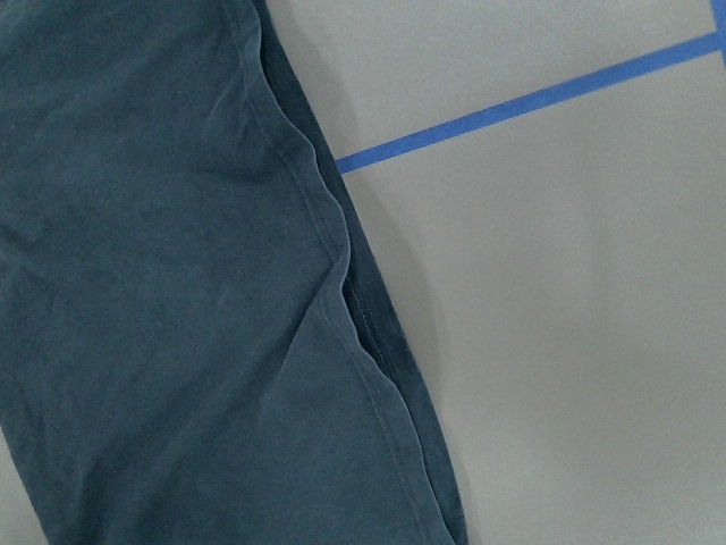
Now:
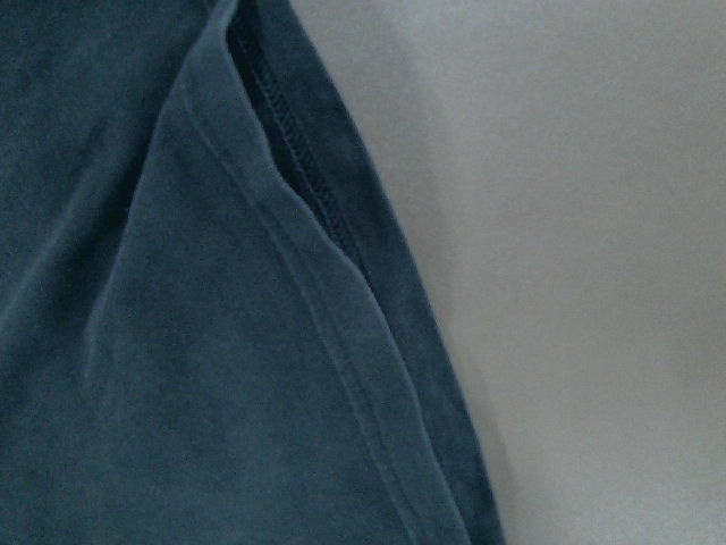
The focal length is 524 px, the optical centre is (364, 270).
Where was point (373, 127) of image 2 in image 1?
[403, 317]
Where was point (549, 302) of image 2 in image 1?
[484, 407]
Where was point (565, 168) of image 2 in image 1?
[492, 345]
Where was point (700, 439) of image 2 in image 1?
[558, 482]
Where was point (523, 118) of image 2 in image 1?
[473, 320]
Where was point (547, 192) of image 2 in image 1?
[483, 355]
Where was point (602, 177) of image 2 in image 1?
[510, 351]
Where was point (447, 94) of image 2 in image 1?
[438, 306]
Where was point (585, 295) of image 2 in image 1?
[501, 405]
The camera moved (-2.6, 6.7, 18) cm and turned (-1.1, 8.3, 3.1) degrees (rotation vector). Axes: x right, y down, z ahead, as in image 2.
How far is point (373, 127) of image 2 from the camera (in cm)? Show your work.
Same point in image 1: (403, 317)
Lens distortion: small
Corrected for the turn = (403, 317) rotated by (1.1, -8.3, -3.1) degrees = (329, 307)
Parallax in y = 307 - 127 = 180 px
Pixels from centre = 307 - 270 = 37 px
Depth = (focal length × move down - pixels from centre × move ahead) / parallax = (524 × 6.7 - 37 × 18) / 180 = (3510.8 - 666) / 180 = 2844.8 / 180 = 15.8 cm
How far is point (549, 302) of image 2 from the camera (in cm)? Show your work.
Same point in image 1: (484, 407)
Lens distortion: small
Corrected for the turn = (484, 407) rotated by (1.1, -8.3, -3.1) degrees = (413, 389)
Parallax in x = 413 - 549 = -136 px
Pixels from centre = 413 - 364 = 49 px
Depth = (focal length × move right - pixels from centre × move ahead) / parallax = (524 × (-2.6) - 49 × 18) / (-136) = (-1362.4 - 882) / (-136) = -2244.4 / (-136) = 16.5 cm
